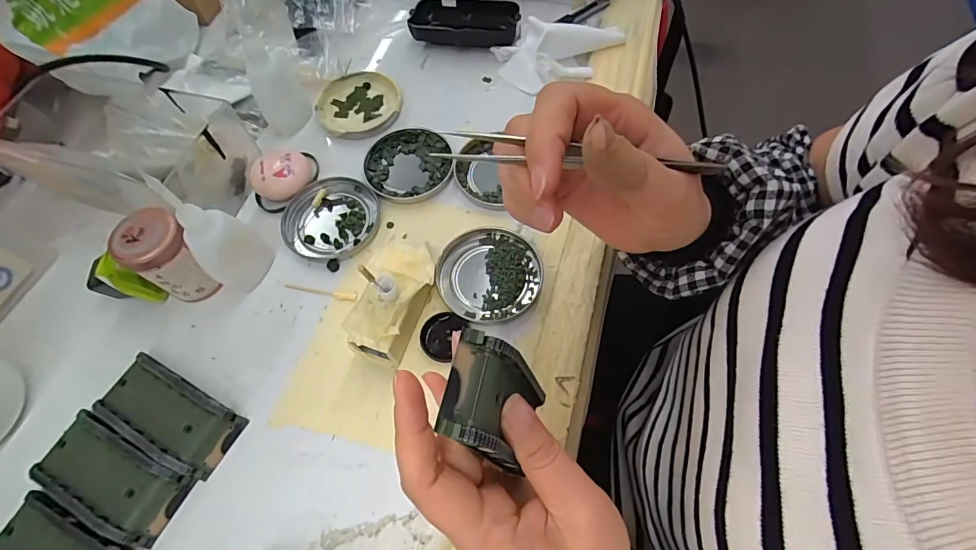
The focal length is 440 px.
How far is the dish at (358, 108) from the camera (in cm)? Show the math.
Edge pixels: (315, 104), (402, 104)
True size ≈ 8.4 cm
Size in the image = 402 − 315 = 87 px
Depth = focal length × true size ÷ size in the image = 440 × 8.4 ÷ 87 = 42.5 cm
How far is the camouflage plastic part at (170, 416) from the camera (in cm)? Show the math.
Edge pixels: (117, 381), (226, 452)
True size ≈ 8.8 cm
Size in the image = √((226 − 117)² + (452 − 381)²) = 130 px
Depth = focal length × true size ÷ size in the image = 440 × 8.8 ÷ 130 = 29.8 cm
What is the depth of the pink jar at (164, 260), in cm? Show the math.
Edge pixels: (134, 211), (195, 302)
True size ≈ 8.0 cm
Size in the image = √((195 − 134)² + (302 − 211)²) = 110 px
Depth = focal length × true size ÷ size in the image = 440 × 8.0 ÷ 110 = 32.0 cm
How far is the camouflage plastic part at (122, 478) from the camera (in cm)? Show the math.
Edge pixels: (54, 444), (169, 520)
True size ≈ 8.8 cm
Size in the image = √((169 − 54)² + (520 − 444)²) = 138 px
Depth = focal length × true size ÷ size in the image = 440 × 8.8 ÷ 138 = 28.1 cm
